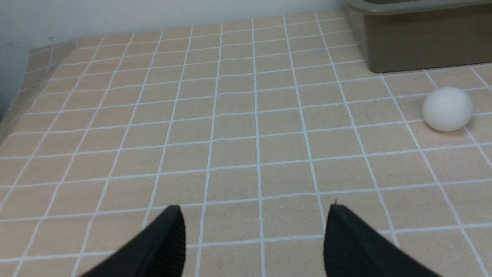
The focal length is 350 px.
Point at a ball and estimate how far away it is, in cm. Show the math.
Location: (448, 105)
Endpoints: (447, 87), (447, 131)
Apparent size = 131 − 87 = 44 px
True size ≈ 3.9 cm
Depth = focal length × true size / apparent size = 350 × 3.9 / 44 = 31.0 cm
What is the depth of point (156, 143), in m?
0.352
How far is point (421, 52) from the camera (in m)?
0.371
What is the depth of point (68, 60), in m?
0.512
